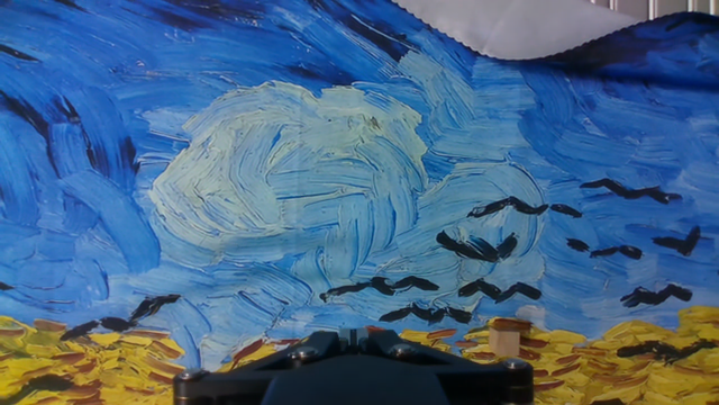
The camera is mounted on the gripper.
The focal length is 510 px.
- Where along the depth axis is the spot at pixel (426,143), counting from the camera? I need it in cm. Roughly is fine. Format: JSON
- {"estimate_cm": 44}
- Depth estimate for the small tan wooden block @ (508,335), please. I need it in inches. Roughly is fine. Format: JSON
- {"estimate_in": 17}
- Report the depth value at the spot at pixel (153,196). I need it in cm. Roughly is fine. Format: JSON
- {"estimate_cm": 41}
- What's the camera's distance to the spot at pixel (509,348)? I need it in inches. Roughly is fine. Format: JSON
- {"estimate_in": 17}
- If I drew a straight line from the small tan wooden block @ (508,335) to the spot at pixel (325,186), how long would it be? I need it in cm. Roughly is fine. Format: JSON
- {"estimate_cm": 20}
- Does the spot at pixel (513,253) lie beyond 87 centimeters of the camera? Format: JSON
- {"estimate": false}
